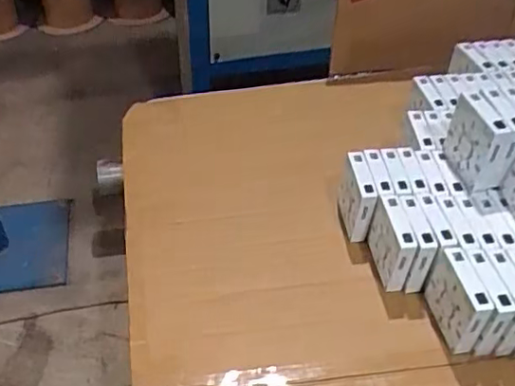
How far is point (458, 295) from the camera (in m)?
0.61
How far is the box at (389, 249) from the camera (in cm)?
68.6
